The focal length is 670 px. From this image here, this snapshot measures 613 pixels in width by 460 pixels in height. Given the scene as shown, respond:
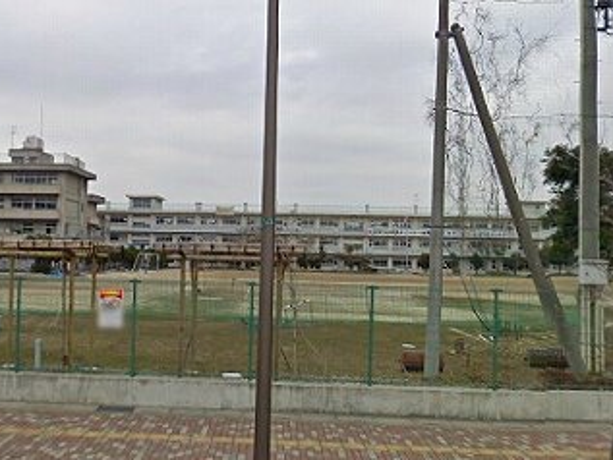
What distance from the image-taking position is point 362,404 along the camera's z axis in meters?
9.59

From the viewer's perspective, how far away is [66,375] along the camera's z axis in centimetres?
950

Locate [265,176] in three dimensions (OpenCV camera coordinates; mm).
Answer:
(-354, -452, 5748)

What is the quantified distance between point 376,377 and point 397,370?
4.75 ft

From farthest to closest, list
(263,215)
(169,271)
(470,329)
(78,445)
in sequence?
(169,271) > (470,329) > (78,445) > (263,215)

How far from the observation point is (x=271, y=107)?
5.86 metres

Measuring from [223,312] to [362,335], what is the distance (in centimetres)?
667

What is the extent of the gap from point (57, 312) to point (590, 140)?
1329 centimetres

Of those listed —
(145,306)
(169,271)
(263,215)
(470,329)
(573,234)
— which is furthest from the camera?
(169,271)

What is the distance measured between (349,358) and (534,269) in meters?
4.19

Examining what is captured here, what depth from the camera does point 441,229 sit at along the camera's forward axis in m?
12.3

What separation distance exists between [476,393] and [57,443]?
18.6 ft

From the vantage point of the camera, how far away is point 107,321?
11632 millimetres

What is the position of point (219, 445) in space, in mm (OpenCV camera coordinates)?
(-1000, 2466, 7643)

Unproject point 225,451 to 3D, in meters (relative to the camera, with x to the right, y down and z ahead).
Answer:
(-0.91, 2.45, 7.41)

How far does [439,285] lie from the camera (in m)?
12.1

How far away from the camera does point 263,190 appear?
5.72 meters

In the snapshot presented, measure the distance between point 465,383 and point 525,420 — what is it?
1.47 m

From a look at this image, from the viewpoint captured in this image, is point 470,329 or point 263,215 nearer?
point 263,215

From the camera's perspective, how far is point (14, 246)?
11821 millimetres

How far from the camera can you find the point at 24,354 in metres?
12.9

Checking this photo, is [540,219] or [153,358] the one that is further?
[540,219]

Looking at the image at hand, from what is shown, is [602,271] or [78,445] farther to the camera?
[602,271]
